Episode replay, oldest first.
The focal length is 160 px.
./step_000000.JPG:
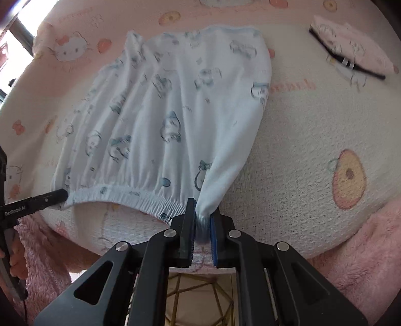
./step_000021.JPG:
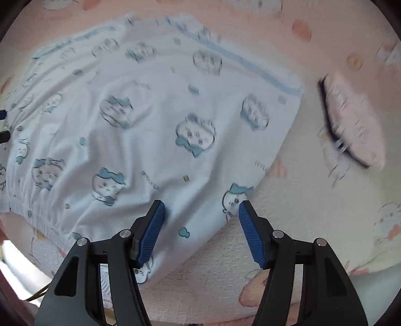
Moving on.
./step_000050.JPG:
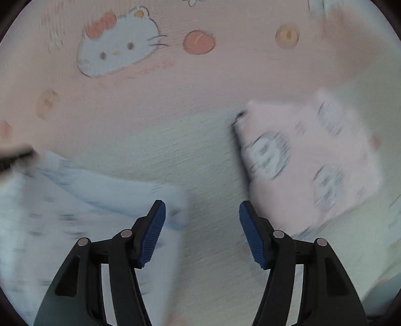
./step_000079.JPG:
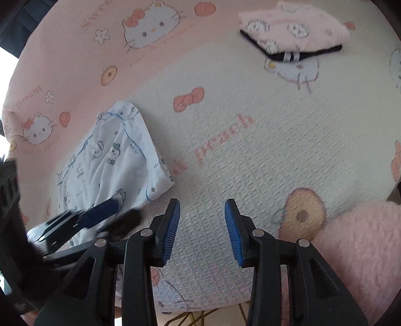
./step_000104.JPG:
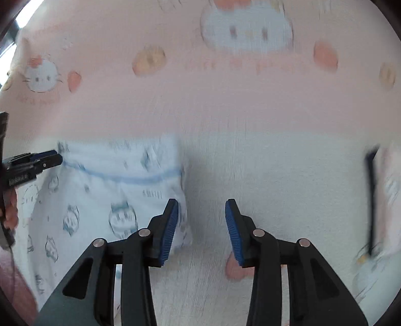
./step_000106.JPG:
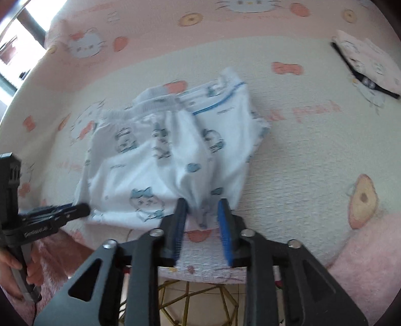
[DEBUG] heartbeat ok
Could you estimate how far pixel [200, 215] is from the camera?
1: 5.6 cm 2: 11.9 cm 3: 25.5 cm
2
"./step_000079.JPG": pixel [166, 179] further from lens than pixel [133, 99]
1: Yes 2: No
2
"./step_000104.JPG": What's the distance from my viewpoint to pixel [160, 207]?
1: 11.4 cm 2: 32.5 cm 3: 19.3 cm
1
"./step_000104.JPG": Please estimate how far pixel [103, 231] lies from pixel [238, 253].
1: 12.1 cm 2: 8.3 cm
1
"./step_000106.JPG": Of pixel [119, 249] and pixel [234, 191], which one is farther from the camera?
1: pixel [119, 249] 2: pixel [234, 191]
2
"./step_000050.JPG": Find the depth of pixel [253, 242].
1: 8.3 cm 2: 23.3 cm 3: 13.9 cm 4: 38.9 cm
1
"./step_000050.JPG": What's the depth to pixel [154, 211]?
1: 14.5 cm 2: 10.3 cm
2
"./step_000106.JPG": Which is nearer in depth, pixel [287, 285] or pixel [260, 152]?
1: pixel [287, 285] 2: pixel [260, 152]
1
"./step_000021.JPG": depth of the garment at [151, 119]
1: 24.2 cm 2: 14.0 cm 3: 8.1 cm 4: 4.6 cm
2
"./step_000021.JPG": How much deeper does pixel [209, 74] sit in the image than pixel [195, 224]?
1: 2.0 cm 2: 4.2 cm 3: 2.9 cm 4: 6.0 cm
2
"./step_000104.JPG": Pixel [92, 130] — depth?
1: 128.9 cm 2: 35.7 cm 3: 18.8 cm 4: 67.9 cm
3
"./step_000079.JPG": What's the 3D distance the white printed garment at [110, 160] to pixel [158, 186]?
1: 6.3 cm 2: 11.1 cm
2
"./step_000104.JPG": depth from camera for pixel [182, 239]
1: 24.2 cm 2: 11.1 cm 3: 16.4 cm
2
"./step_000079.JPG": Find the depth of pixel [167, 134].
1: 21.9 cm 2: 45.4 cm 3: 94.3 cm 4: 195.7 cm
1
